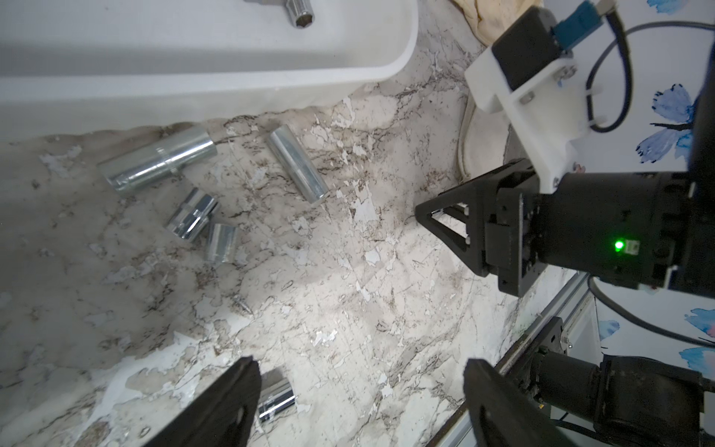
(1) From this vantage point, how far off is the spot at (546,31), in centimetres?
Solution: roughly 12 centimetres
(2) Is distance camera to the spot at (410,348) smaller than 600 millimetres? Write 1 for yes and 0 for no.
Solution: 1
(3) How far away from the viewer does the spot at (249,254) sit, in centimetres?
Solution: roughly 16 centimetres
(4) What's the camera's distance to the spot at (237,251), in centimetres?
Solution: roughly 15 centimetres
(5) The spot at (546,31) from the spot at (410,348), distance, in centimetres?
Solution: roughly 23 centimetres
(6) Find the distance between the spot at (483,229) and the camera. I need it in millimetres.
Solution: roughly 160 millimetres
